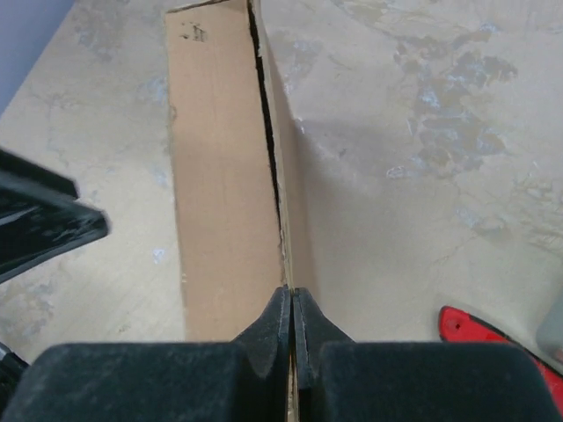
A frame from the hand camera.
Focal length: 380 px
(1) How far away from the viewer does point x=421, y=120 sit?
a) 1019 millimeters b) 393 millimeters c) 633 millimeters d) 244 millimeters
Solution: b
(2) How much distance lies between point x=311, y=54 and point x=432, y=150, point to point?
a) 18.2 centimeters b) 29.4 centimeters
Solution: a
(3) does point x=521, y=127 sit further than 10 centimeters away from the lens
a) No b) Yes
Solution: b
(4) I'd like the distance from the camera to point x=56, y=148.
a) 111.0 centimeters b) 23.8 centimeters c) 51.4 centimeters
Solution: c
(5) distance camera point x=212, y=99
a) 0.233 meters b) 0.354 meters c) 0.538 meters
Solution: a
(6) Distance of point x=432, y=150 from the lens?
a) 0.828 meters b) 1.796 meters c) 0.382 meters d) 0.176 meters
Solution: c
